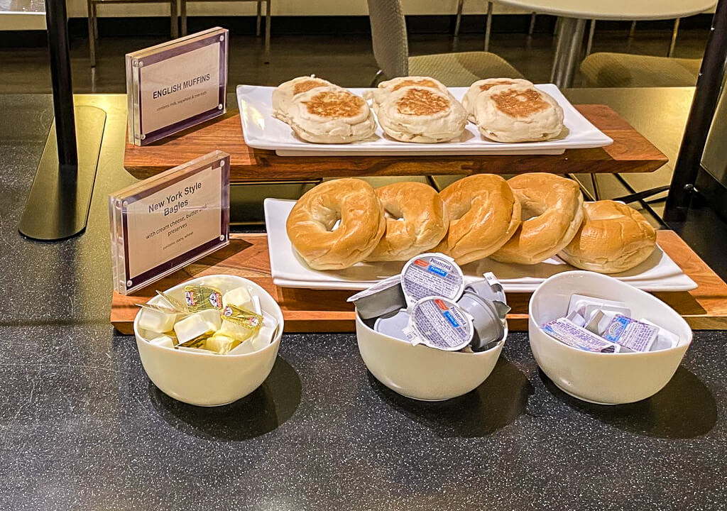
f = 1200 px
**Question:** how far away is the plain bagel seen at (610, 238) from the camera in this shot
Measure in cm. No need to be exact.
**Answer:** 124

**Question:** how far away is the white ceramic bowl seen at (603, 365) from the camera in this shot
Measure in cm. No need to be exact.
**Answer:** 109

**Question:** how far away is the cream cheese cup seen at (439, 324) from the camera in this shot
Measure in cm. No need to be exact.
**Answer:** 107

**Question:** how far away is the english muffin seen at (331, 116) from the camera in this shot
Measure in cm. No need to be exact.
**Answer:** 141

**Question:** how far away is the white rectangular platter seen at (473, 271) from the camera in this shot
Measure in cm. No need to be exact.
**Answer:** 126

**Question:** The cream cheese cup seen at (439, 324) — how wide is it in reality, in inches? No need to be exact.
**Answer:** 2

